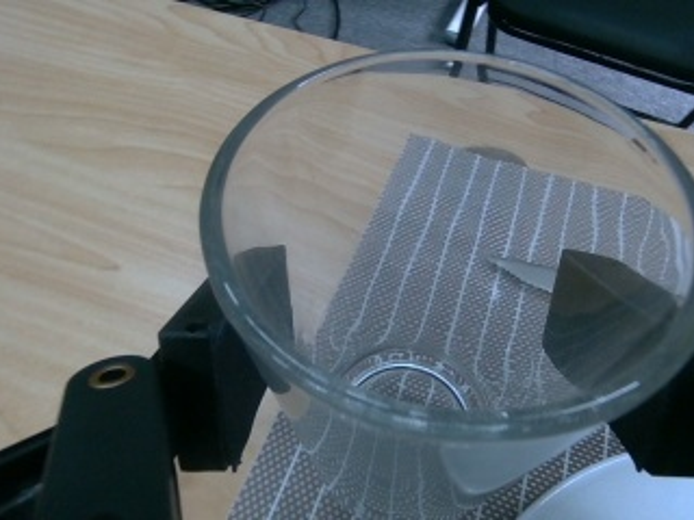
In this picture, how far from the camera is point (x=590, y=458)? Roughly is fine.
Point (x=590, y=458) sits 161 mm from the camera.

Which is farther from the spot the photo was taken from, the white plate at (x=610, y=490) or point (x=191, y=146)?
For the white plate at (x=610, y=490) versus point (x=191, y=146), the deeper object is point (x=191, y=146).

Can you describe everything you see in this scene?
A clear glass is held between two black gripper fingers above a wooden table. Under it lies a grey placemat with white stripes, with part of a white dish at the lower right and a pointed blade-like object seen through the glass. In the background there is a dark chair, some cables and a grey floor.

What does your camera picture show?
It shows a clear glass between your black gripper fingers, over a table with a striped grey placemat.

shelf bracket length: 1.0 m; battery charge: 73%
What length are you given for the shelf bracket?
The shelf bracket's length is given as 1.0 m.

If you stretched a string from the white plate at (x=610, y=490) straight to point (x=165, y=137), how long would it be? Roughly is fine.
The real-world distance between the white plate at (x=610, y=490) and point (x=165, y=137) is approximately 248 mm.

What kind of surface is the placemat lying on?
It is lying on a light wooden tabletop.

